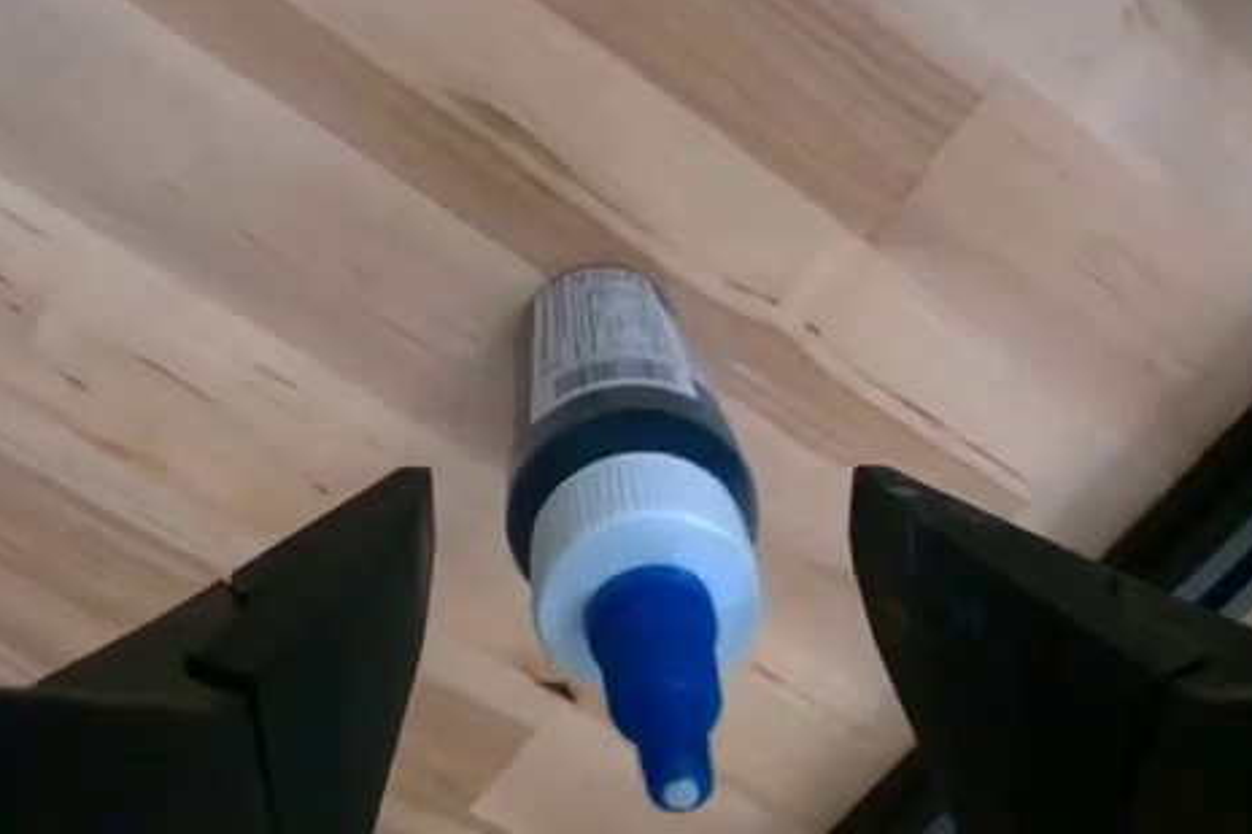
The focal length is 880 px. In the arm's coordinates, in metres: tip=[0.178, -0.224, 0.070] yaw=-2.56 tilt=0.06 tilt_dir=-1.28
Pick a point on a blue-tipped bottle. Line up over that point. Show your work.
Blue-tipped bottle: pixel (630, 495)
Where the gripper would land: (650, 499)
Gap right in the picture: about -0.004 m
Gap up in the picture: about 0.005 m
Picture right, in the arm's axes = (cos(yaw), sin(yaw)) = (cos(-2.56), sin(-2.56)) = (-0.836, -0.549)
Picture up, in the arm's axes = (-sin(yaw), cos(yaw)) = (0.549, -0.836)
Move = gap right * picture right + gap up * picture up = -0.004 * (-0.836, -0.549) + 0.005 * (0.549, -0.836) = (0.006, -0.002) m
Target = tip + move = (0.178, -0.224) + (0.006, -0.002) = (0.184, -0.226) m
Length of the move = sqrt(0.006^2 + (-0.002)^2) = 0.006 m
Lined up to begin with (within 0.02 m)? 0.006 < 0.02, so yes
